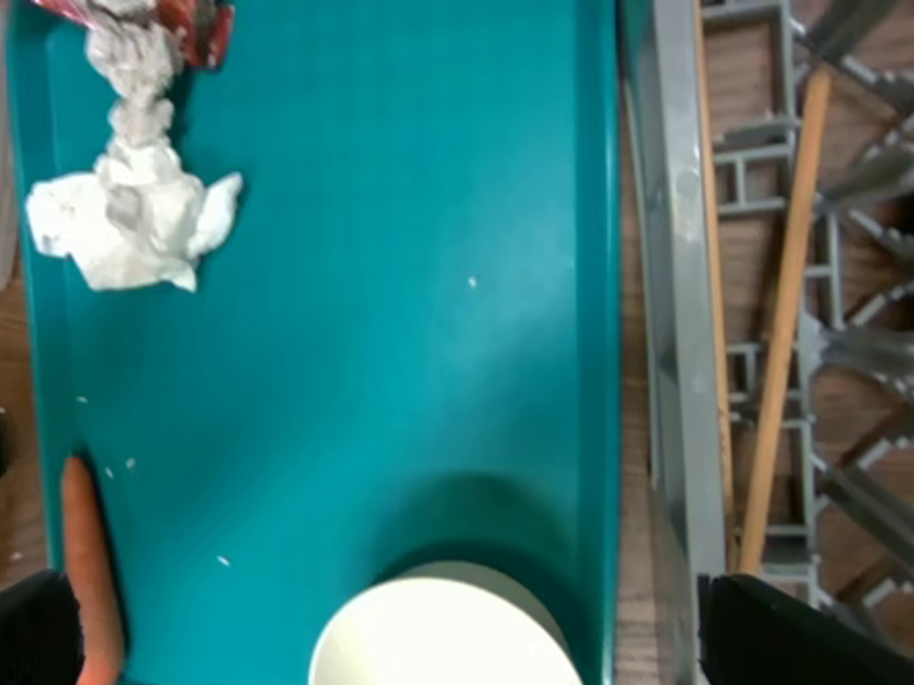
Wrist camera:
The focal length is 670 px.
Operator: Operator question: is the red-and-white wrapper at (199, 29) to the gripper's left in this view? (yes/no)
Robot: Yes
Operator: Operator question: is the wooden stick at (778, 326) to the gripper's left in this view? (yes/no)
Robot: No
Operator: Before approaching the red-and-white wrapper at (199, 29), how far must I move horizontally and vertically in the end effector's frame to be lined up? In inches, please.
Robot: 3.6 in to the left / 3.4 in up
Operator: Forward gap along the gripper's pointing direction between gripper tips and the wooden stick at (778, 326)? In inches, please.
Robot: About 5.9 in
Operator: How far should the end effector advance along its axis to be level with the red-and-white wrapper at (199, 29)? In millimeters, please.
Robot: About 270 mm
